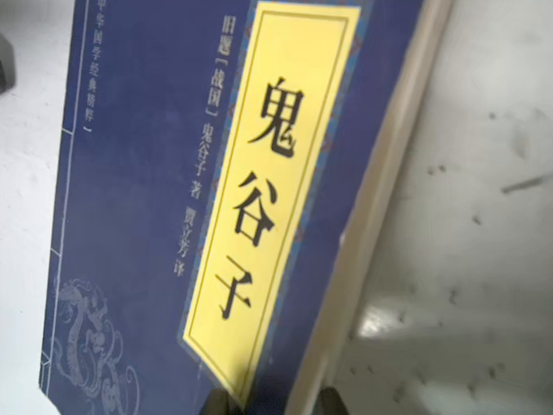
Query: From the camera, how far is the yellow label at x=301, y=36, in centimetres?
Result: About 8.7cm
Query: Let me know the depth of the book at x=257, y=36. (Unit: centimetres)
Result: About 9.5cm
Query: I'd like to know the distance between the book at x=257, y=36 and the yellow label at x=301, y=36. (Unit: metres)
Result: About 0.014m
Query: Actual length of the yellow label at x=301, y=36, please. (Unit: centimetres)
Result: About 9.3cm
